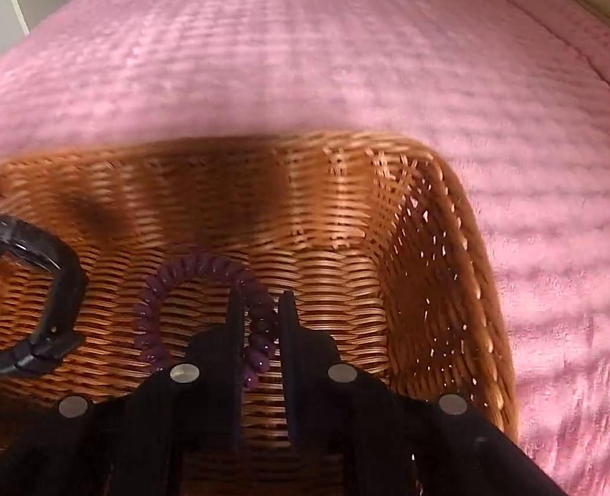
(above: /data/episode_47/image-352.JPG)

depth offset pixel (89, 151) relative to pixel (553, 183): -2.8 in
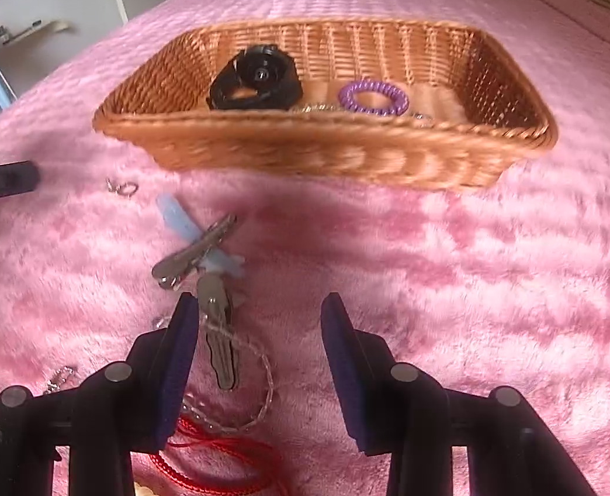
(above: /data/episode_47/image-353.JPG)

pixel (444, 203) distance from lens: 8.1 in
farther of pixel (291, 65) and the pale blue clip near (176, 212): pixel (291, 65)
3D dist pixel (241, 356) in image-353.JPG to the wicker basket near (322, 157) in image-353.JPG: 4.6 in
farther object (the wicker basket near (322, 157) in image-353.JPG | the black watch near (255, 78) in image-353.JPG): the black watch
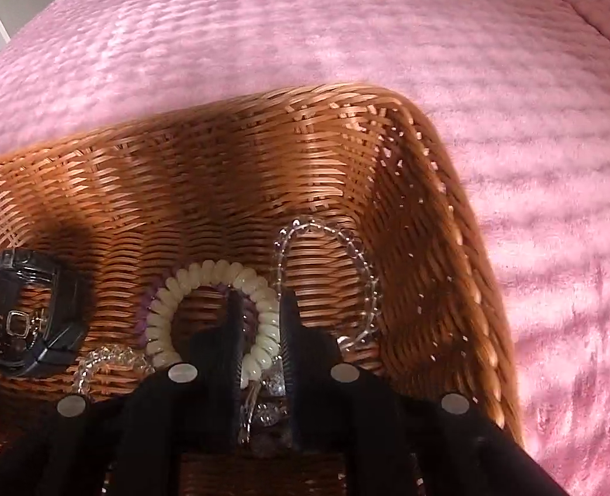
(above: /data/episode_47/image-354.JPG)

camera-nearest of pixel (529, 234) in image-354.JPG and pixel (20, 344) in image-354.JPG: pixel (20, 344) in image-354.JPG
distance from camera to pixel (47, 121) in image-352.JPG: 11.2 in
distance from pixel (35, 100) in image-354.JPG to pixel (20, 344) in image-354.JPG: 12.7 in
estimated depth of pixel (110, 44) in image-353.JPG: 20.9 in
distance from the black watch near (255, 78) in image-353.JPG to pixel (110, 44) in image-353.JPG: 19.3 in
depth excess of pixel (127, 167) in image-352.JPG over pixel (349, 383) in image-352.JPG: 3.7 in
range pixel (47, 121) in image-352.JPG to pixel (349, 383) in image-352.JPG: 14.9 in
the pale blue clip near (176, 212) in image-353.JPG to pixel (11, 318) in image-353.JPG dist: 5.0 in
